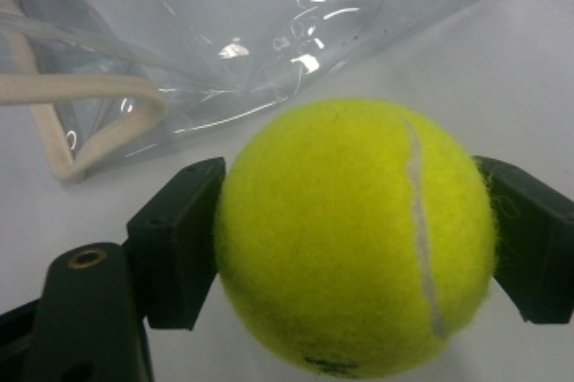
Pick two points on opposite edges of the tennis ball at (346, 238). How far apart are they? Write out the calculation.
Physical span ~ 6.2 cm
Endpoints: (215, 238), (495, 238)
Apparent span = 495 - 215 = 280 px
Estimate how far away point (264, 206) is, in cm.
7.0
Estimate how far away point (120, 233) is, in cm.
15.6
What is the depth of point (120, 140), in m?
0.15
